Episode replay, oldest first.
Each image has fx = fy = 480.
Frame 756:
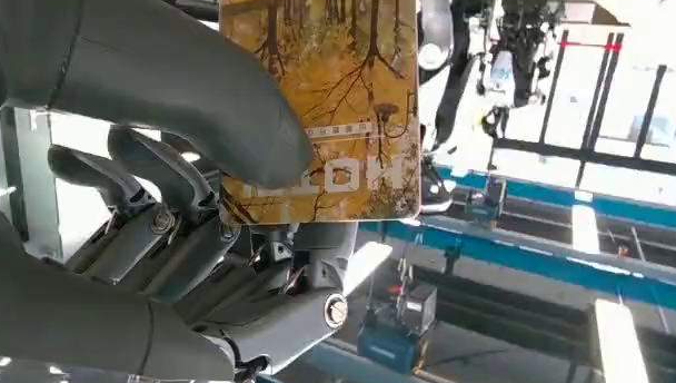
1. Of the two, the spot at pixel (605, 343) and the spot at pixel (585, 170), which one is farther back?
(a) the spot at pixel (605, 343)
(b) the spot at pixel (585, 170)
(b) the spot at pixel (585, 170)
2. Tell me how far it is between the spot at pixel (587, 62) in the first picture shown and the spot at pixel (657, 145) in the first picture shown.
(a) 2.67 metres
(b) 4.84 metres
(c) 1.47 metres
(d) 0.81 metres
(c) 1.47 metres
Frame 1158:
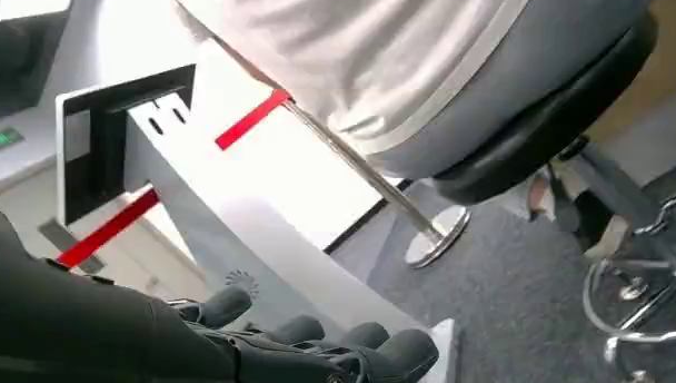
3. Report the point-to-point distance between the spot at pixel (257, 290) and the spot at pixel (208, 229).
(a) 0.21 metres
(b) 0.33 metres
(a) 0.21 metres
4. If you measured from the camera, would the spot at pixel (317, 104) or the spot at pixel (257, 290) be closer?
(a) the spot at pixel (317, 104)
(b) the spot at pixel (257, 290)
(a) the spot at pixel (317, 104)
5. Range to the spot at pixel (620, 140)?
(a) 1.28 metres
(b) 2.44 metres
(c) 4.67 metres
(a) 1.28 metres
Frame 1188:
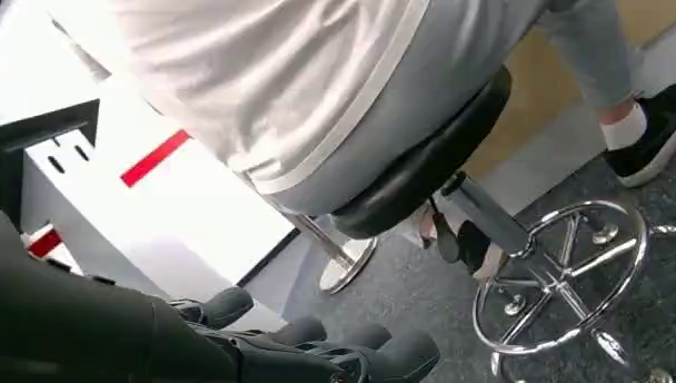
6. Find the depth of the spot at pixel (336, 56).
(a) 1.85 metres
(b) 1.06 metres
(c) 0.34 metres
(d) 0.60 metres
(d) 0.60 metres
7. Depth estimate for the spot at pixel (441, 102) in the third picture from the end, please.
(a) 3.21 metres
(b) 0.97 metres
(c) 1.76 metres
(c) 1.76 metres
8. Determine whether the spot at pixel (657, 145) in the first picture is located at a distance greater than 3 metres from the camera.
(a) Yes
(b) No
(a) Yes
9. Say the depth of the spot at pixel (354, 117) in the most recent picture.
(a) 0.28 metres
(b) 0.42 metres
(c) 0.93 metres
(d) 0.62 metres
(d) 0.62 metres
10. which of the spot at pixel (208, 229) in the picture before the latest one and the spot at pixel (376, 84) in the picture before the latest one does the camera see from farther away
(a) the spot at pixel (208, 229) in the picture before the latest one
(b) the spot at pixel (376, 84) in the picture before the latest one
(a) the spot at pixel (208, 229) in the picture before the latest one
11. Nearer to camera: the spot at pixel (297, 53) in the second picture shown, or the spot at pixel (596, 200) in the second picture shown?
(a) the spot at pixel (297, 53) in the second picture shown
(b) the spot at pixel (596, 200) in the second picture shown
(a) the spot at pixel (297, 53) in the second picture shown
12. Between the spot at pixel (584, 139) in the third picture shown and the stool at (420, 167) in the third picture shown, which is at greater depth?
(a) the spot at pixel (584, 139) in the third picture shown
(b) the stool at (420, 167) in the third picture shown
(a) the spot at pixel (584, 139) in the third picture shown
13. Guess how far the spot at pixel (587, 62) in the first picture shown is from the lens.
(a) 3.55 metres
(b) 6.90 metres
(b) 6.90 metres
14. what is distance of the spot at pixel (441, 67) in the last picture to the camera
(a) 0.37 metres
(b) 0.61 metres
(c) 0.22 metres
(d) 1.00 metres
(b) 0.61 metres
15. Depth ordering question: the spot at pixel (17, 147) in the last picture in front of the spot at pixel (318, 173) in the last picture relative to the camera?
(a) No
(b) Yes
(a) No
